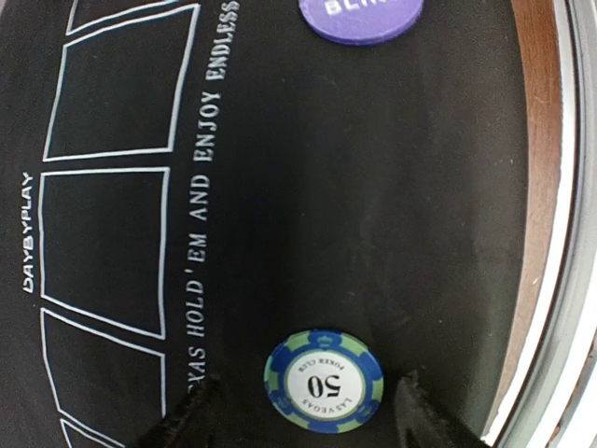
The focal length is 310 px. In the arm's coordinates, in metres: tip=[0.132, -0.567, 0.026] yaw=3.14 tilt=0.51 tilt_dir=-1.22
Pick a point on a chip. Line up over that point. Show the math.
Chip: at (322, 377)
Spot straight below the gripper: (313, 387)
Offset right in the picture ≈ 0.003 m
Offset up in the picture ≈ 0.003 m
Picture right, in the arm's axes = (cos(yaw), sin(yaw)) = (cos(3.14), sin(3.14)) = (-1.000, 0.002)
Picture up, in the arm's axes = (-sin(yaw), cos(yaw)) = (-0.002, -1.000)
Move = offset right × picture right + offset up × picture up = 0.003 × (-1.000, 0.002) + 0.003 × (-0.002, -1.000) = (-0.003, -0.003) m
New position = tip + move = (0.132, -0.567) + (-0.003, -0.003) = (0.129, -0.570) m
Distance to move = √((-0.003)² + (-0.003)²) = 0.004 m
Already lined up (within 0.02 m)? 0.004 < 0.02, so yes
